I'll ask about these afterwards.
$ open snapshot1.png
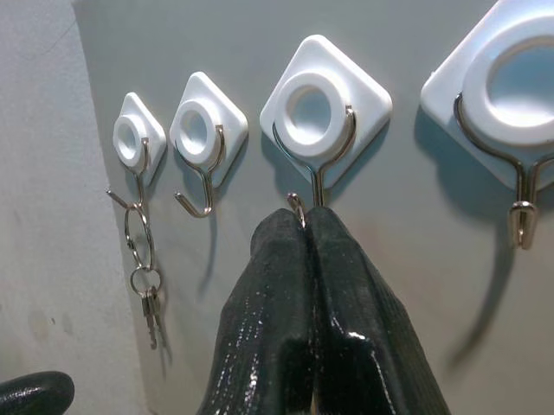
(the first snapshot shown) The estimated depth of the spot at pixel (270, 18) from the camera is 129 mm.
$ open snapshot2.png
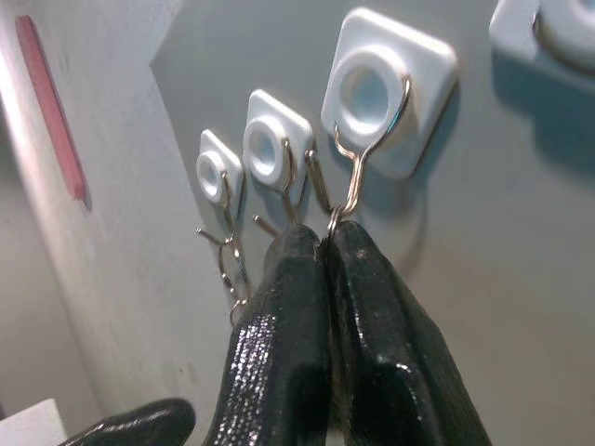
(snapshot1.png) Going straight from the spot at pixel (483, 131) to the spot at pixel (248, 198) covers 95 mm.
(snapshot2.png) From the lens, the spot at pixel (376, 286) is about 69 mm away.
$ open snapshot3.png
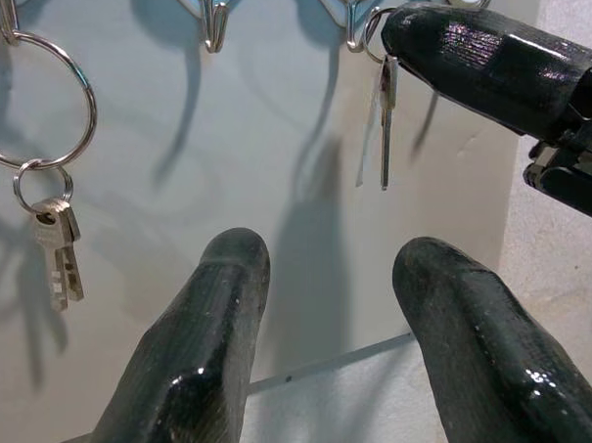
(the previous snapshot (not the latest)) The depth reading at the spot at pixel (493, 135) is 94 mm.
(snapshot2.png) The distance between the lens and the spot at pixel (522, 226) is 94 mm.
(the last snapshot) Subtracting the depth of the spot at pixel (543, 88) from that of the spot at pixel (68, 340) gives 47 mm.
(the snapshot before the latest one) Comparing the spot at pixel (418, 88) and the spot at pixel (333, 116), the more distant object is the spot at pixel (333, 116).
